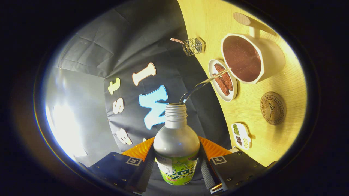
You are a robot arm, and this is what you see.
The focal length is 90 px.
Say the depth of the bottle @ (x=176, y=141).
About 9.2 cm.
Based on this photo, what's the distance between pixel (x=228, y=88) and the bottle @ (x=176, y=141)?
About 28.7 cm.
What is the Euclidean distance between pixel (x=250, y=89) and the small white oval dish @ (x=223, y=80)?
About 14.0 cm.
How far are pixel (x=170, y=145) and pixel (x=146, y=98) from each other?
About 67.9 cm.
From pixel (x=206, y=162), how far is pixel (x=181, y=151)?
About 3.4 cm.
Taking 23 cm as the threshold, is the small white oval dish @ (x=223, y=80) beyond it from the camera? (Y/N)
Y.
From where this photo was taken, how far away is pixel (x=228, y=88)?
About 28.2 cm.
